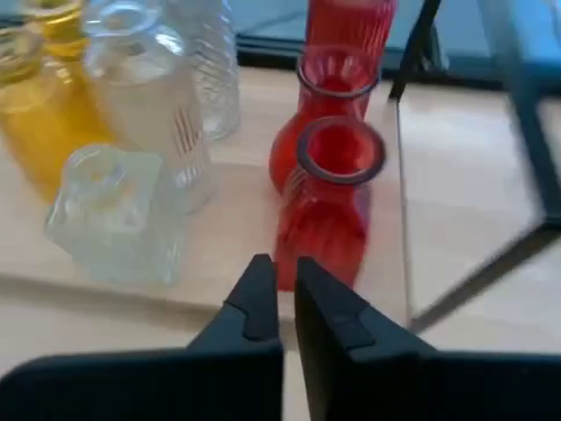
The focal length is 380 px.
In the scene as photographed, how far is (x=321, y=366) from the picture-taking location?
0.076 metres

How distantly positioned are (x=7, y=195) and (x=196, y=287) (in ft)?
0.537

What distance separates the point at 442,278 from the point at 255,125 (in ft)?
0.629

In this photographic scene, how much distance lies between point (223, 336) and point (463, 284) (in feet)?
0.421

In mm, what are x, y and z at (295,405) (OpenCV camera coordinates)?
(9, 127, 248)

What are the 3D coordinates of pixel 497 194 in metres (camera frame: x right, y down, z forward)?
(0.189, -0.014, 0.339)

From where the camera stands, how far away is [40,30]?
0.743 ft

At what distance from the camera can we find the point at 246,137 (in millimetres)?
309

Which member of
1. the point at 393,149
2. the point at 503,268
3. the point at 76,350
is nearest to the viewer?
the point at 503,268

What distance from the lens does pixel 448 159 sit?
14.08 inches

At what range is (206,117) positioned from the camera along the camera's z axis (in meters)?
0.275

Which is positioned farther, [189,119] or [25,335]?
[25,335]

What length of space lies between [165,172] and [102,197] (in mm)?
39

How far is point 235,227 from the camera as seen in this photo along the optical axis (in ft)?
0.870

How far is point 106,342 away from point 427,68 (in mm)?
390

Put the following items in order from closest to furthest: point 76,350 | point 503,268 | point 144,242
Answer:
point 503,268 → point 144,242 → point 76,350

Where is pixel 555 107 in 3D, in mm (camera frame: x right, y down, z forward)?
(279, -105, 397)

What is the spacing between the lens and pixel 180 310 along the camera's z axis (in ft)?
0.912

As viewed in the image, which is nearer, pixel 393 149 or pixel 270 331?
pixel 270 331

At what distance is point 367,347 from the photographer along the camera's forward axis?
0.202ft

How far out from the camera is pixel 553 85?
1.313 ft

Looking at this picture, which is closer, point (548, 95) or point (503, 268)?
point (503, 268)

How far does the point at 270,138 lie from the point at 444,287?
17.8cm
